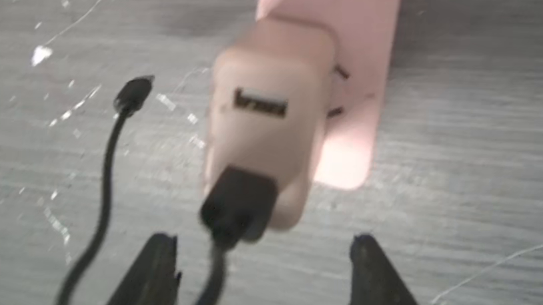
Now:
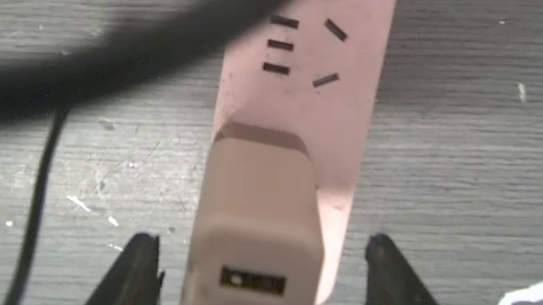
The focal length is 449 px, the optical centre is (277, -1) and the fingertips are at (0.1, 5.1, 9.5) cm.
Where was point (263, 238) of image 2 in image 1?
[269, 69]
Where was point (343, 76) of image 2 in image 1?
out of view
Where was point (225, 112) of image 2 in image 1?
[266, 7]
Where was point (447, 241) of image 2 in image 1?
[504, 157]
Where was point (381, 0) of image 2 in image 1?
out of view
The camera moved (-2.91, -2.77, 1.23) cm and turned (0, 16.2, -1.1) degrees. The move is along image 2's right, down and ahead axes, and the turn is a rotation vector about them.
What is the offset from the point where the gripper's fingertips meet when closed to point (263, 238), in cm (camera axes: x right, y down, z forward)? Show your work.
Match in image 1: (269, 69)
Lens distortion: small
Without the rotation = (269, 69) rotated by (0, -16.2, 1.1) degrees = (136, 71)
Shift in y = 71 - 238 = -167 px
Pixels from centre = 71 - (-1) = 72 px
Depth = (focal length × move down - pixels from centre × move ahead) / shift = (449 × (-2.77) - 72 × 1.23) / (-167) = (-1243.73 - 88.56) / (-167) = -1332.29 / (-167) = 8.0 cm
Right of the camera ≈ -0.2 cm
Down from the camera ≈ 4.0 cm
Offset = (right, down, depth) - fingertips = (-0.2, 4.0, 8.0) - (0.1, 5.1, 9.5) = (-0.3, -1.1, -1.5) cm
Between the fingers? maybe
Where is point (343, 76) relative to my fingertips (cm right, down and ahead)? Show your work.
Match in image 1: out of view, so can't triangulate
Depth by eye ≈ 12.0 cm
Right of the camera ≈ 1.8 cm
Down from the camera ≈ 1.9 cm
Offset = (right, down, depth) - fingertips = (1.8, 1.9, 12.0) - (0.1, 5.1, 9.5) = (1.7, -3.2, 2.5) cm
Between the fingers? no
